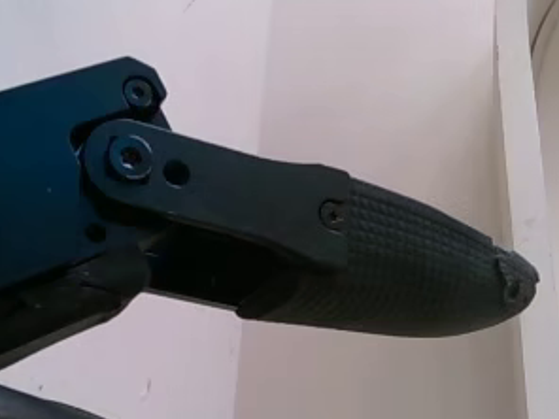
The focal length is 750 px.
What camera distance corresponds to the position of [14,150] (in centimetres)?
8.4

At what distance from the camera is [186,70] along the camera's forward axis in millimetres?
621

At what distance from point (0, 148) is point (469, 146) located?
0.972 metres

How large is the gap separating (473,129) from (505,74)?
194 mm

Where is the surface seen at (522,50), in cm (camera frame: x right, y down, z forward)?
(25.2, -16.5, 84.2)

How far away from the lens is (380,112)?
3.379 ft

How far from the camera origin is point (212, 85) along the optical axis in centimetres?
68.7

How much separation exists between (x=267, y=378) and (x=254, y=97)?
309 mm

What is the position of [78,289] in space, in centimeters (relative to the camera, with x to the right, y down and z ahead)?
(-2.3, 0.9, 8.4)

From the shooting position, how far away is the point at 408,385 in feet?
2.609

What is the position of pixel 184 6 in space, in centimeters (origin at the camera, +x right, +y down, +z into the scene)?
(-8.0, -16.5, 62.4)

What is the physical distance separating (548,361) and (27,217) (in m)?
0.666

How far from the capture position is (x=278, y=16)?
1081mm

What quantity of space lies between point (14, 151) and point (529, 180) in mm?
741

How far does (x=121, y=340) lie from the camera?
475 mm

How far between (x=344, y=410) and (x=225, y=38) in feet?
1.319

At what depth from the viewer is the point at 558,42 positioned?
103.1 cm

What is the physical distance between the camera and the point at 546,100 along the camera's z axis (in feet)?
3.266
